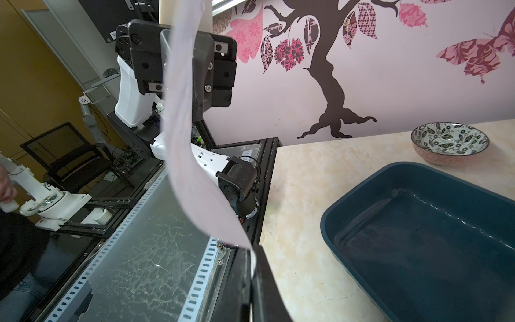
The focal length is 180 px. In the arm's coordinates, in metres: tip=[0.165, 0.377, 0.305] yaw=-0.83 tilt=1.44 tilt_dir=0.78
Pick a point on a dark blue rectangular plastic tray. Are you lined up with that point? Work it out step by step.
Dark blue rectangular plastic tray: at (419, 231)
Going straight down, the gripper lands at: (252, 257)
Offset right in the picture ≈ 0.240 m
Offset up in the picture ≈ 0.147 m
Picture right, in the arm's axes = (cos(yaw), sin(yaw)) = (cos(-0.83), sin(-0.83)) = (0.675, -0.738)
Picture up, in the arm's axes = (-sin(yaw), cos(yaw)) = (0.738, 0.675)
Move = offset right × picture right + offset up × picture up = 0.240 × (0.675, -0.738) + 0.147 × (0.738, 0.675) = (0.270, -0.078) m
Target = tip + move = (0.165, 0.377) + (0.270, -0.078) = (0.435, 0.299) m
Length of the move = √(0.270² + (-0.078)²) = 0.281 m
Lined up (within 0.02 m)? 0.281 ≥ 0.02, so no
